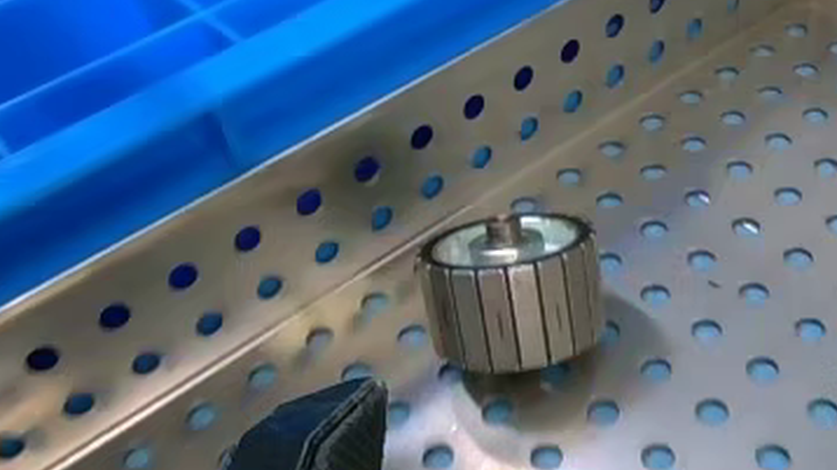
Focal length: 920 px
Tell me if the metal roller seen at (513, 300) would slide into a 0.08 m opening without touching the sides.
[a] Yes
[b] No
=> a
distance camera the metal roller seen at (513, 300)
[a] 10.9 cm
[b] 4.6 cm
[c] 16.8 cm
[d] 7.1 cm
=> c
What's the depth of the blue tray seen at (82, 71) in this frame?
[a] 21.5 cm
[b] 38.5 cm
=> a
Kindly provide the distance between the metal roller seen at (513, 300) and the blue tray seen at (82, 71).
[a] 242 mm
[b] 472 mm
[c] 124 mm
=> c
